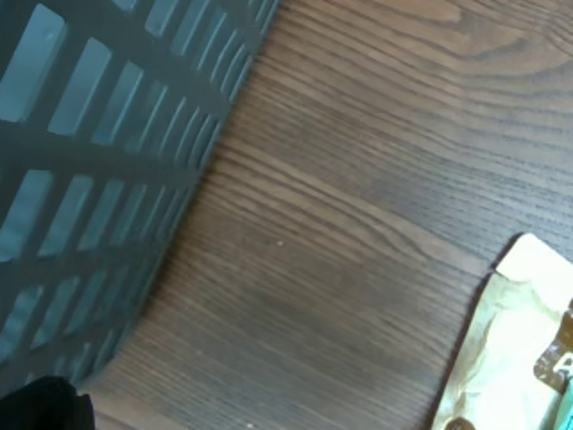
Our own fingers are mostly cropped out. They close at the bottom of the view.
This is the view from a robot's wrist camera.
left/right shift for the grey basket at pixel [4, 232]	left 9.7cm
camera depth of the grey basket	15.8cm
